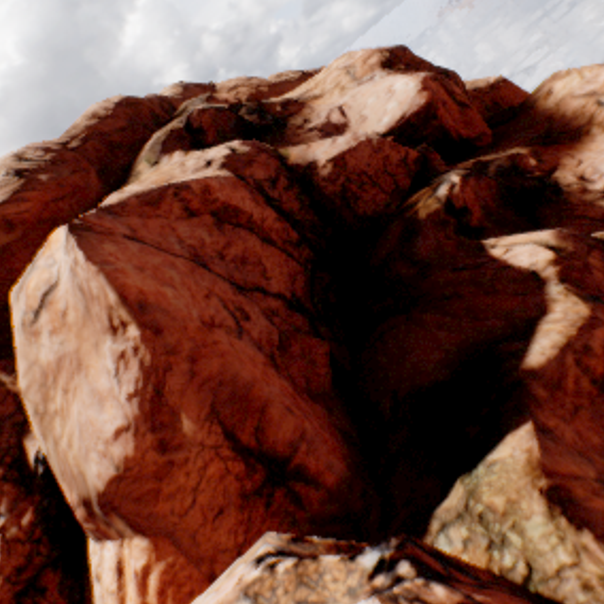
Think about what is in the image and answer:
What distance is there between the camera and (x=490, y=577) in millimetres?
14263

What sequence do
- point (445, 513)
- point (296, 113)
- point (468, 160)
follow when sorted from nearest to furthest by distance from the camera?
point (445, 513) → point (468, 160) → point (296, 113)

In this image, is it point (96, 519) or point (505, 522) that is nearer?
point (505, 522)

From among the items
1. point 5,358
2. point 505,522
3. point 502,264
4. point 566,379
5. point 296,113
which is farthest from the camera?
point 296,113

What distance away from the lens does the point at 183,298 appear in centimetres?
2183

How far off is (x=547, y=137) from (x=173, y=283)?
71.9 feet

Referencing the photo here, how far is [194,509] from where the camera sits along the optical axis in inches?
780

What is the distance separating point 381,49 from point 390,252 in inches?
749

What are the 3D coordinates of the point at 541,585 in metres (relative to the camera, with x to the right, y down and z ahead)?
(4.78, 5.45, 14.86)

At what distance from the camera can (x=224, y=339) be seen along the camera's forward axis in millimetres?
21721

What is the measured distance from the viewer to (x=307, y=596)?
492 inches

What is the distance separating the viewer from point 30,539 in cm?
2592

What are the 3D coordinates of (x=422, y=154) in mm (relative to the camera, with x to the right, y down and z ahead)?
(6096, -7687, 33759)

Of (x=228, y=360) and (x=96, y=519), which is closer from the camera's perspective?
(x=228, y=360)

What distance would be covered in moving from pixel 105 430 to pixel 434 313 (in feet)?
37.4

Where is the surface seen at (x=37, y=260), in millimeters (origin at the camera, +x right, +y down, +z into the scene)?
(-9204, -1627, 23830)

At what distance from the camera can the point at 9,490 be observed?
26.9 m

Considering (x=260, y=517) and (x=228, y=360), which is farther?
(x=228, y=360)

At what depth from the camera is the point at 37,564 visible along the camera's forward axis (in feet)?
84.5

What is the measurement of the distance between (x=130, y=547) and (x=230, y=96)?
122 feet

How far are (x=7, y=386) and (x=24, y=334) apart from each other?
607cm

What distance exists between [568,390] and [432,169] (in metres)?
16.6

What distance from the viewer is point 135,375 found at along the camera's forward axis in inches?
777
